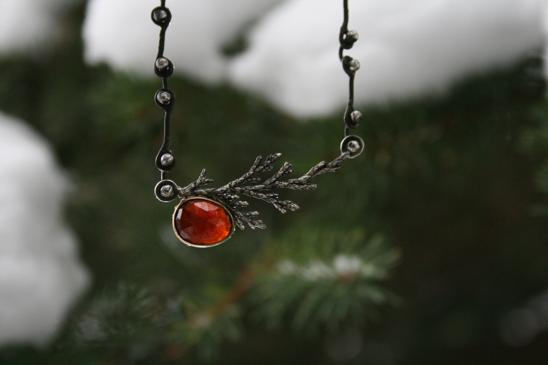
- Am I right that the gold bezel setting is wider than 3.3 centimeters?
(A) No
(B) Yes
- (A) No
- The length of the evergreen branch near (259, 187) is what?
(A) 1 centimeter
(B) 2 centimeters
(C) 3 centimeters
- (C) 3 centimeters
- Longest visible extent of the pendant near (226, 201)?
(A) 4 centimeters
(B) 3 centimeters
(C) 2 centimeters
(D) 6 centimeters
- (A) 4 centimeters
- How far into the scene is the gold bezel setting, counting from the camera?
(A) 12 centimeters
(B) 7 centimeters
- (A) 12 centimeters
